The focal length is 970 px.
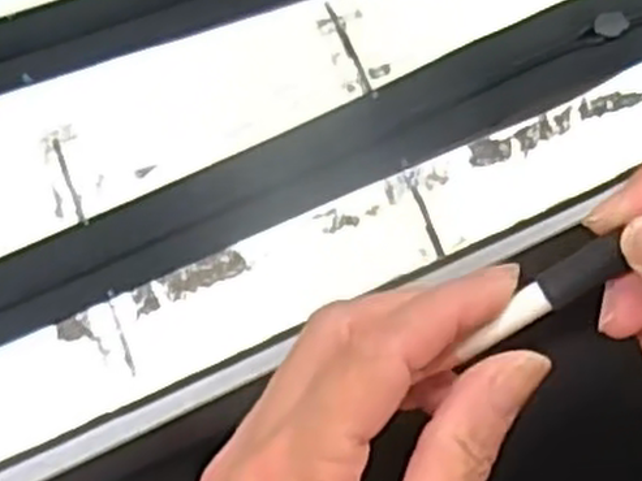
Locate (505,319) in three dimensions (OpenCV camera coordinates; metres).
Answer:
(0.051, 0.022, 0.267)

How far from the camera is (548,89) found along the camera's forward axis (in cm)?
34.6

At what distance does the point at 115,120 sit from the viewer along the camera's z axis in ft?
1.194

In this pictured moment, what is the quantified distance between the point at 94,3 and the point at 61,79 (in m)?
0.033

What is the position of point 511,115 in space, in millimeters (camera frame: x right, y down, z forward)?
(69, -46, 348)

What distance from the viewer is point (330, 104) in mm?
358

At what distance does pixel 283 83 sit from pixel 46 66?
91 mm

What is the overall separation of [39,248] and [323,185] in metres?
0.105

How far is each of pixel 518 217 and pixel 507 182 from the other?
14 mm

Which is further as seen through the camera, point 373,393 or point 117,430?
point 117,430

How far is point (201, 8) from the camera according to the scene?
0.370 m

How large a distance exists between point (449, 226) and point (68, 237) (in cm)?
13.8

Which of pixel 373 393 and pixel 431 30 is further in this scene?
pixel 431 30

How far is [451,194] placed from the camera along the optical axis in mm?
347

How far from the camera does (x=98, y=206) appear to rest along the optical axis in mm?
359

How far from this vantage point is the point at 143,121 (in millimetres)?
363

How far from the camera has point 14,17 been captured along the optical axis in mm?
377

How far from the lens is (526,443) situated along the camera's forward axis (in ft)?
1.372

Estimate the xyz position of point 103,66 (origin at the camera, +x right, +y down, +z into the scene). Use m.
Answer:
(-0.082, -0.066, 0.369)

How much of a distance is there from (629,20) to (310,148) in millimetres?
126

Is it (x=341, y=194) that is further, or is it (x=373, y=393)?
(x=341, y=194)
